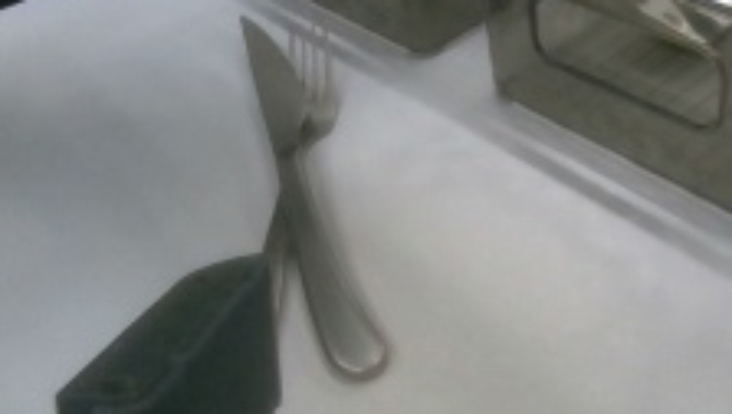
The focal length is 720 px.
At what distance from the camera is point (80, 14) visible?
473 mm

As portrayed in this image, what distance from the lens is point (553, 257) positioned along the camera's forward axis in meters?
0.242

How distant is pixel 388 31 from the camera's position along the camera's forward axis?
36.7 cm

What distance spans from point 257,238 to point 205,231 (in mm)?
24

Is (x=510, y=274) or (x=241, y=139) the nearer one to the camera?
(x=510, y=274)

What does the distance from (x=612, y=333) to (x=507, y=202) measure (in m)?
0.072

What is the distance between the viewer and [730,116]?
8.37 inches

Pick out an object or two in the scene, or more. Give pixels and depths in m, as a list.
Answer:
- knife (267, 73): 0.359 m
- fork (316, 100): 0.347 m

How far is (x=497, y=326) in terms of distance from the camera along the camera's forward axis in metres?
0.226

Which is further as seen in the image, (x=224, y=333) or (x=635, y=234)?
(x=635, y=234)

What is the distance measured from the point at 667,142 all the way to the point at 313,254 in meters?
0.134

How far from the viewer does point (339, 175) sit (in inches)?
11.92

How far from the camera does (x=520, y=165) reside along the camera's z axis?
0.925 ft

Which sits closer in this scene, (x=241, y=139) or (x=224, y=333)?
(x=224, y=333)

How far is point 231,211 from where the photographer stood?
300mm

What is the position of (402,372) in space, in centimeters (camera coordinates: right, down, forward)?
(1.2, 5.2, 22.2)

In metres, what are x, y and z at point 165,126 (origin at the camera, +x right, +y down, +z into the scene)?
(-0.094, -0.038, 0.359)

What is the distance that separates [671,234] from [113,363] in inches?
8.22
